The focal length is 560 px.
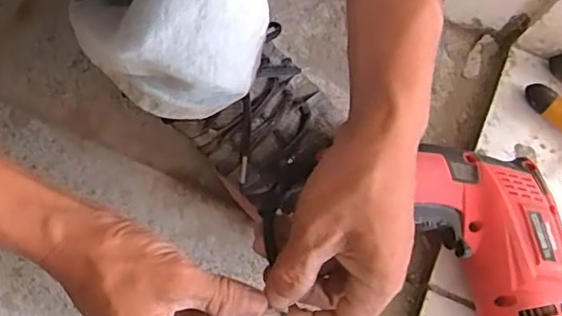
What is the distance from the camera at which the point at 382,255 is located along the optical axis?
0.303 meters

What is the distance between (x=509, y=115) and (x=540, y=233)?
120 millimetres

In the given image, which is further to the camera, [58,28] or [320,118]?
[58,28]

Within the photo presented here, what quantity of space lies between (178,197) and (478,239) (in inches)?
8.95

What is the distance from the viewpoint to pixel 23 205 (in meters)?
0.293

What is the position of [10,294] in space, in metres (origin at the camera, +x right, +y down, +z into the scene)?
(-0.208, 0.105, 0.416)

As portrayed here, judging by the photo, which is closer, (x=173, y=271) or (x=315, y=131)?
(x=173, y=271)

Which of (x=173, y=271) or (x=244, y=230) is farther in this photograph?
(x=244, y=230)

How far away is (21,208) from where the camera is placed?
29.2cm

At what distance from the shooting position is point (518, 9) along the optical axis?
1.511ft

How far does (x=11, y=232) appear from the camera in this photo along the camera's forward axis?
11.29 inches

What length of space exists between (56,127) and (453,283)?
13.41 inches

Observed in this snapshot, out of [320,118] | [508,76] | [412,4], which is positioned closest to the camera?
[412,4]

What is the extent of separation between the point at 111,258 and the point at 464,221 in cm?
23.8

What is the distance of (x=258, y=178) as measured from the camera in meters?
0.408

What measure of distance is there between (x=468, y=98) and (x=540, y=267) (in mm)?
170

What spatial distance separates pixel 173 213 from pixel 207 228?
0.099 ft

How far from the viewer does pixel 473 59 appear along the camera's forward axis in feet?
1.641

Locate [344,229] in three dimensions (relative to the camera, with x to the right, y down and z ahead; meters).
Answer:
(0.033, 0.038, 0.299)

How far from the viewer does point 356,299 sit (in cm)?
31.8

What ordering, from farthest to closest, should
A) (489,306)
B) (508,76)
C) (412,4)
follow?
(508,76) > (489,306) > (412,4)

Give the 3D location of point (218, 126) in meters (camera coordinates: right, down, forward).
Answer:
(-0.044, -0.022, 0.387)

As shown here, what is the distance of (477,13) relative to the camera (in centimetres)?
48.4
